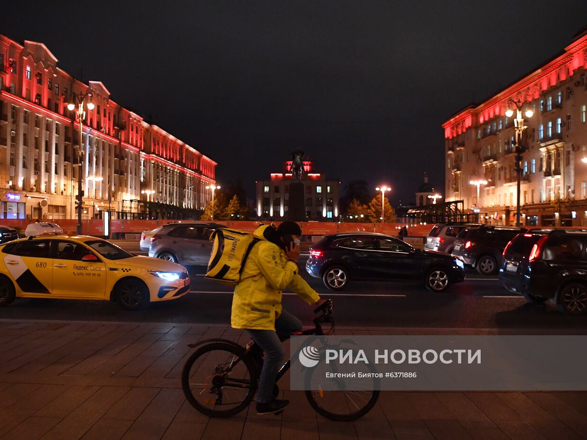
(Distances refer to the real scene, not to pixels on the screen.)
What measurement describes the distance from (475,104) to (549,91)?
21.5m

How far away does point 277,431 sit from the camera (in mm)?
4241

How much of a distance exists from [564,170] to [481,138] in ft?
74.3

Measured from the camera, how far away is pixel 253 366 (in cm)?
435

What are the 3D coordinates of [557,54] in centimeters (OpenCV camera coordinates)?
(2636, -1646, 4956)

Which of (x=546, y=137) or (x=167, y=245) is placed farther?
(x=546, y=137)

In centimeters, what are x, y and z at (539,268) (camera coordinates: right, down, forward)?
(497, 97, 1003)

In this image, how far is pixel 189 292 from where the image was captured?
12.2 meters

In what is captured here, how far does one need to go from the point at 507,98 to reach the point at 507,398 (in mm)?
64752

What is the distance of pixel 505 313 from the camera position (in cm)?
1021

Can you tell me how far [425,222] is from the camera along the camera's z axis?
6049cm

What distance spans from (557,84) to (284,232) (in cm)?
5561

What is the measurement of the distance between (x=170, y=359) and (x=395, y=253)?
824 centimetres

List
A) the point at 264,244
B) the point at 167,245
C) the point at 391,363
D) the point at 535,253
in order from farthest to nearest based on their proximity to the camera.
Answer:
the point at 167,245
the point at 535,253
the point at 391,363
the point at 264,244

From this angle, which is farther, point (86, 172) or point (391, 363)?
point (86, 172)

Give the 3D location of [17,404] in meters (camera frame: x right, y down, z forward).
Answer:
(-2.63, 1.77, 4.71)

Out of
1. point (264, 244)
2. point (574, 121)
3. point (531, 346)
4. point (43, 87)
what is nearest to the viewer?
point (264, 244)

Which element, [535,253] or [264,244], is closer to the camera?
[264,244]

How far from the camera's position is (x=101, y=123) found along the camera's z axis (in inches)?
2957

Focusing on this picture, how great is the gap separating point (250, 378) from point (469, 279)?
516 inches

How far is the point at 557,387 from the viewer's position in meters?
5.43

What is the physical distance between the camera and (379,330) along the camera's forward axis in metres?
7.92

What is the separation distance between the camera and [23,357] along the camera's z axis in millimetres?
6243
